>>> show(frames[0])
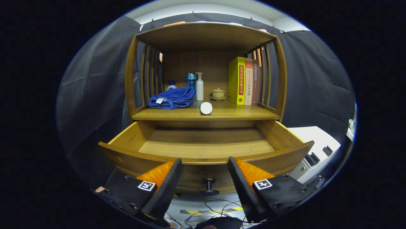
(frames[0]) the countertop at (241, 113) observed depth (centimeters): 34.3
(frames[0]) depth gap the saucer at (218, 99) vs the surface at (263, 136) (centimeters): 15.9
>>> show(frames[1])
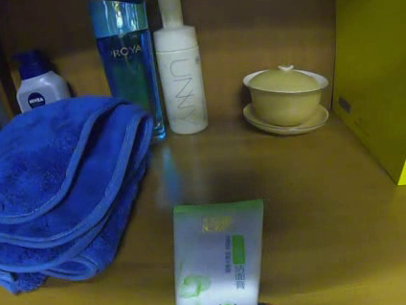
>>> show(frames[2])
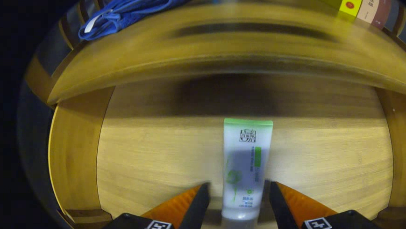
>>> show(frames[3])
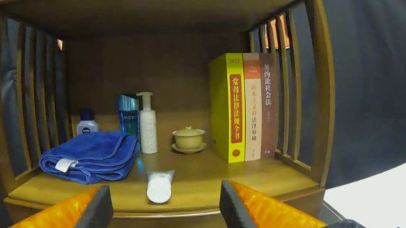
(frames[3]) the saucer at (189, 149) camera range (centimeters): 59.8
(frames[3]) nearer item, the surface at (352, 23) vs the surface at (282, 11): surface at (282, 11)
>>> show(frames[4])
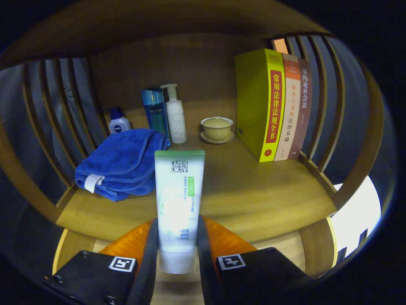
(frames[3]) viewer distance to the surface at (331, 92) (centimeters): 35.4
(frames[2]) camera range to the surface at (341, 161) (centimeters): 10.9
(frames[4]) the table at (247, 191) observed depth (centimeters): 24.4
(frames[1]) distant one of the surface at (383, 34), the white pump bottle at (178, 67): white pump bottle at (178, 67)
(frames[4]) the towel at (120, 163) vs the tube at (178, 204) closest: tube
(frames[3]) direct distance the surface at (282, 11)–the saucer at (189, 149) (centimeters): 43.6
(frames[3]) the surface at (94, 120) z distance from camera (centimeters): 62.2
